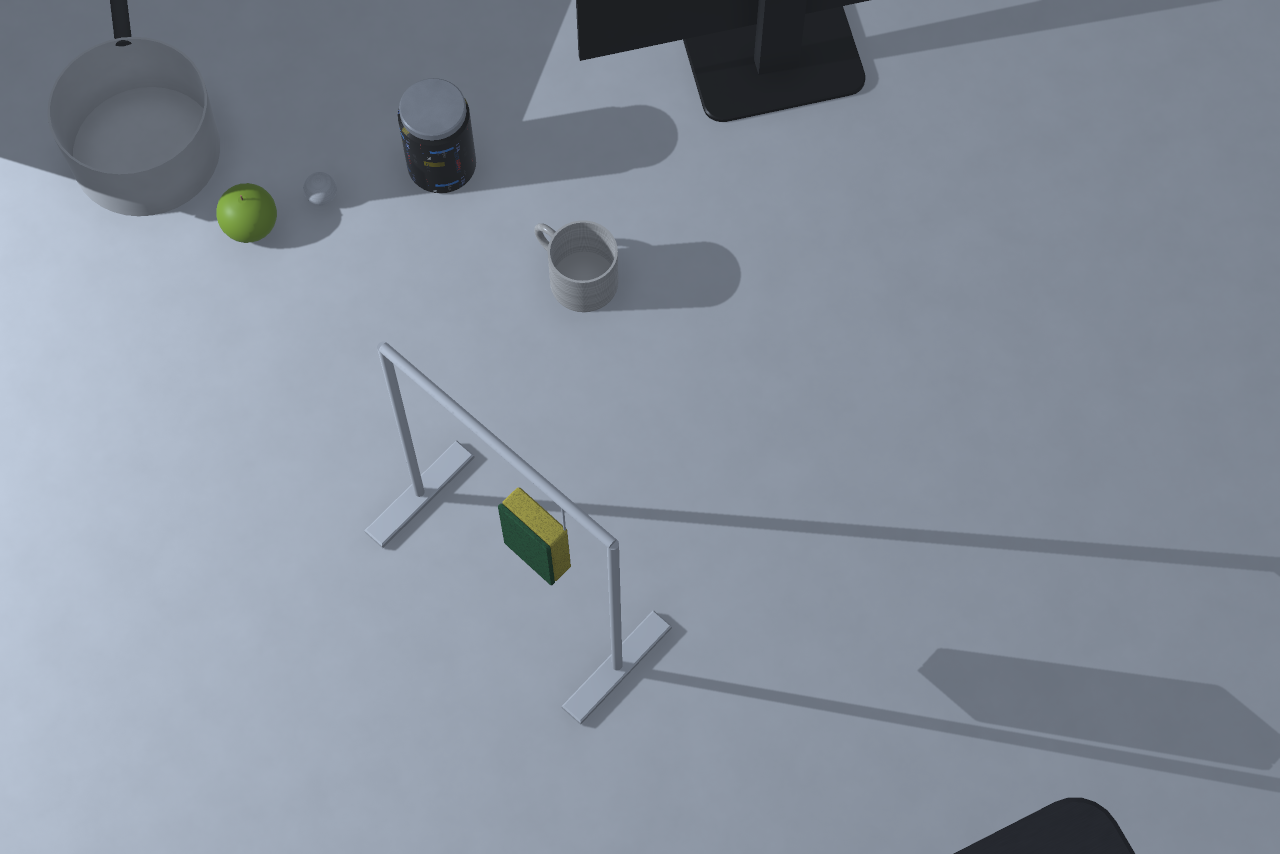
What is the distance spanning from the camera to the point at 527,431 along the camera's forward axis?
9.120 ft

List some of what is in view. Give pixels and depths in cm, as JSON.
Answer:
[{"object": "sponge", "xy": [534, 535], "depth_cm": 235.9}]

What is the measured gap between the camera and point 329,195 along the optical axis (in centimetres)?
287.6

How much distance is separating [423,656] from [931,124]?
96.7cm

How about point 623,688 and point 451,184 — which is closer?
point 623,688

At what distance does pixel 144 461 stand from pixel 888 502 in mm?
913

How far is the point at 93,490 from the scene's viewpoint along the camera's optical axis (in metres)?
2.750

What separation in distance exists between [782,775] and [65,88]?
1253mm

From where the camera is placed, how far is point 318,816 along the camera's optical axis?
259.2 cm

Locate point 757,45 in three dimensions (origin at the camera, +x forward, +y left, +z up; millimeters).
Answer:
(2929, -153, 496)

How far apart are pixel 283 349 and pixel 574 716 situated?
0.605 metres

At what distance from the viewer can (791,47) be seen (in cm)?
292.5

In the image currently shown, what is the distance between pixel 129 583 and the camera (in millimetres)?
2703

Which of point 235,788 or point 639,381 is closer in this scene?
point 235,788

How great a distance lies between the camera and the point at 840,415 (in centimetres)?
278.8

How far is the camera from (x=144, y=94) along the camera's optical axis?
116.69 inches

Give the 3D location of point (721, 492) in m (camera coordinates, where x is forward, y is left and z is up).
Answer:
(2.748, -0.100, -0.080)
